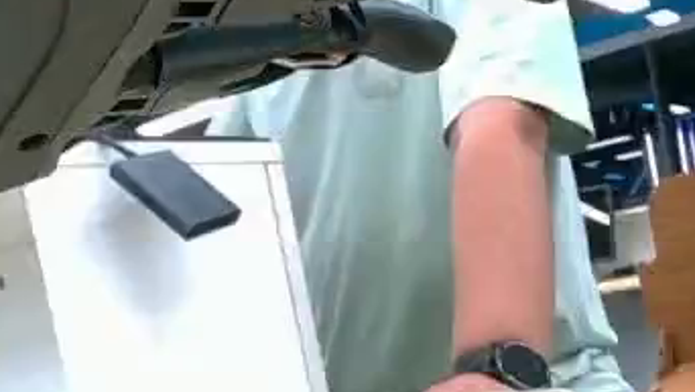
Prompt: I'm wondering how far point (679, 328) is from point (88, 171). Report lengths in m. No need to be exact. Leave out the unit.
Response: 0.47

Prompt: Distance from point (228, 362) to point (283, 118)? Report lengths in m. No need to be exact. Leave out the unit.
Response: 0.35

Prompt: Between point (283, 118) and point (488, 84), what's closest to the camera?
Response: point (488, 84)

